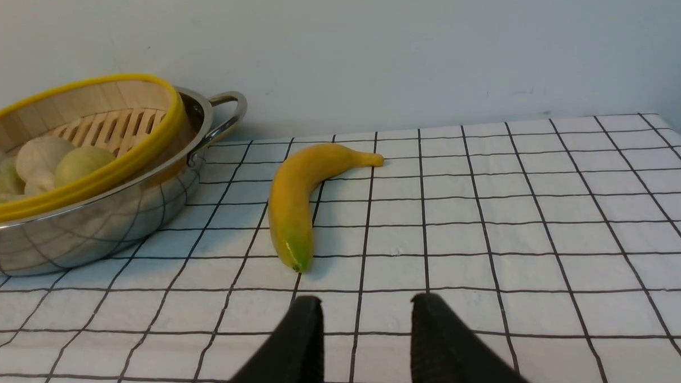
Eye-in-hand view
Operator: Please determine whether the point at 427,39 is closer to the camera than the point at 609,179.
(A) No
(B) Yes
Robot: A
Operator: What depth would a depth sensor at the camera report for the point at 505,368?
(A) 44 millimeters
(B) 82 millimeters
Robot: B
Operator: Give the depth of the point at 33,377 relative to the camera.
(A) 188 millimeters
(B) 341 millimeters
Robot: B
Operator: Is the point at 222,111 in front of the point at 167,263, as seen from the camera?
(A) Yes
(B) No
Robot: B
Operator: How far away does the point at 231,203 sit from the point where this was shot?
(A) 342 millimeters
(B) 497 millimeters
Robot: B
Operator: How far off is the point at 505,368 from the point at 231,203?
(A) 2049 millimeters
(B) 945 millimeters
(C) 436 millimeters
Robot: C
